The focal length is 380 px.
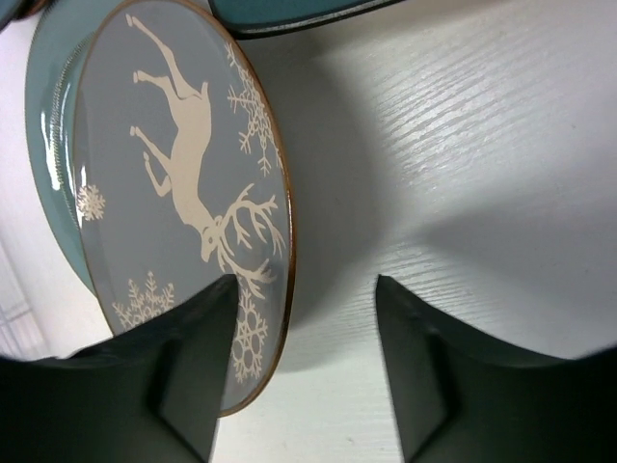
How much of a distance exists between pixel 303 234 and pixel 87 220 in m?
0.159

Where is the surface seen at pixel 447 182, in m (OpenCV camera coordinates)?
(0.058, -0.019, 0.153)

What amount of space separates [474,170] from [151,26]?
15.9 centimetres

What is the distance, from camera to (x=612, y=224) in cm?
12.8

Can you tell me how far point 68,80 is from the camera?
0.241m

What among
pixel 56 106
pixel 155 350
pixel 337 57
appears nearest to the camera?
pixel 155 350

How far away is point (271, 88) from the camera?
18.6 centimetres

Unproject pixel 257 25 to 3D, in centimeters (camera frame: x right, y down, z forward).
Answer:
(-1.7, -7.5, 13.8)

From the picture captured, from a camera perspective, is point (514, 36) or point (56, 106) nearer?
point (514, 36)

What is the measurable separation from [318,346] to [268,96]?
13.4cm

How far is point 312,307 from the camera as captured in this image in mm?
205

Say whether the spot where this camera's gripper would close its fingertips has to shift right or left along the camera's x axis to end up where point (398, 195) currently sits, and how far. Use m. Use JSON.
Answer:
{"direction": "right", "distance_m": 0.041}

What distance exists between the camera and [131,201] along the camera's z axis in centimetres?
22.4

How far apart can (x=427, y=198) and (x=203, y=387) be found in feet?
0.368

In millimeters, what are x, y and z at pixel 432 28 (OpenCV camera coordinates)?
(48, -76, 143)

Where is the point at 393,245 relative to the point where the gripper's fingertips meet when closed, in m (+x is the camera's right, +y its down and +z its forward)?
(0.040, -0.014, 0.023)

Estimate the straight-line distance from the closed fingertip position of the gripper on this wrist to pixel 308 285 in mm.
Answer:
55

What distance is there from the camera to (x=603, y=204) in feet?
0.421

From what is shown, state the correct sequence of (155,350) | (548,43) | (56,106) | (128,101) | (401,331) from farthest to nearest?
(56,106)
(128,101)
(548,43)
(401,331)
(155,350)

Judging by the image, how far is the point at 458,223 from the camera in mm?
155

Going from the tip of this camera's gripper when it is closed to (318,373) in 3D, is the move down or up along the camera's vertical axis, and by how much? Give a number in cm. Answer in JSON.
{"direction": "down", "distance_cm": 6.0}

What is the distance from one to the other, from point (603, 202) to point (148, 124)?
20.3 centimetres

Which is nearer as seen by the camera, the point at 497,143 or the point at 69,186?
the point at 497,143

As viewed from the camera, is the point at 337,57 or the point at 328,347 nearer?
the point at 337,57

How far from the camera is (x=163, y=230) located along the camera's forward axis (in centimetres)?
21.2

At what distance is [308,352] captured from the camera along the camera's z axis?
0.704 feet

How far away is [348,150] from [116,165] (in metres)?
0.142
